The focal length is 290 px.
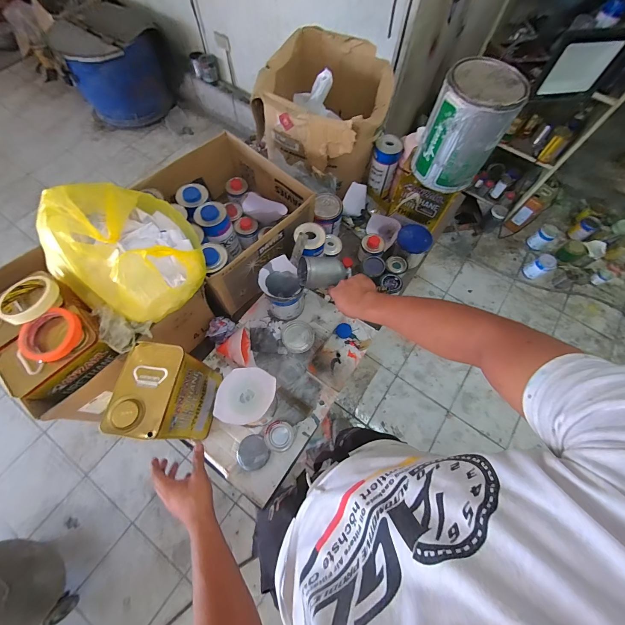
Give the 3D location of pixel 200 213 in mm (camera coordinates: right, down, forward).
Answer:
(-286, -252, 730)

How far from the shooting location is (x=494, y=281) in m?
1.796

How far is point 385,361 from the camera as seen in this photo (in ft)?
5.025

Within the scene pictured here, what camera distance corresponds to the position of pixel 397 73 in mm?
1210

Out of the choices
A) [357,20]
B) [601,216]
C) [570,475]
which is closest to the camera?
[570,475]

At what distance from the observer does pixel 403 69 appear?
4.009ft

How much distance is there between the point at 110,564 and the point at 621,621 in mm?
1614

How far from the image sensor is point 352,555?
282 millimetres

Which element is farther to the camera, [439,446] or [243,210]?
[439,446]

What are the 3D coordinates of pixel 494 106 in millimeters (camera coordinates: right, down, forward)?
(355, -401, 558)

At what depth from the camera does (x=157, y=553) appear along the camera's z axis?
1178 millimetres

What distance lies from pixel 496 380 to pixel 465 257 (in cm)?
177.7

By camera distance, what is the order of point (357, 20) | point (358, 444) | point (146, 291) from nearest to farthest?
point (146, 291) < point (358, 444) < point (357, 20)

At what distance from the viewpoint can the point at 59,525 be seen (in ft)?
3.778

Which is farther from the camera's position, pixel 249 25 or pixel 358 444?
pixel 249 25

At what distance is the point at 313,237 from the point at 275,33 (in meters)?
1.623

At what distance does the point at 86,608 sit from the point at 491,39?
9.034ft

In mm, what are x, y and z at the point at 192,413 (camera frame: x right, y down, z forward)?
(-254, 213, 606)

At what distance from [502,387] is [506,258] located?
195.8 centimetres

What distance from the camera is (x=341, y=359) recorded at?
0.807 m

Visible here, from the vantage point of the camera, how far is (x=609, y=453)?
18.3cm

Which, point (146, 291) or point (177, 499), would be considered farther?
point (146, 291)

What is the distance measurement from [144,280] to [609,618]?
640 mm
